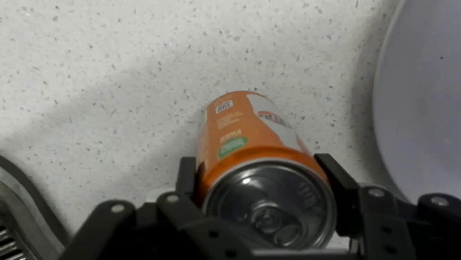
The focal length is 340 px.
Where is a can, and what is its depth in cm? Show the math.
Position in the image: (262, 184)
Opposite edges: (198, 167), (323, 172)
Apparent size = sqrt((323 - 198)^2 + (172 - 167)^2) = 125 px
Real size: about 5.3 cm
Distance = focal length * real size / apparent size = 340 * 5.3 / 125 = 14.4 cm
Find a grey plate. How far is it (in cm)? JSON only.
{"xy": [432, 88], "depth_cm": 21.8}
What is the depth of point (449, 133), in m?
0.231
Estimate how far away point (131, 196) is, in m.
0.274
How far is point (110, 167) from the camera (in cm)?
26.3
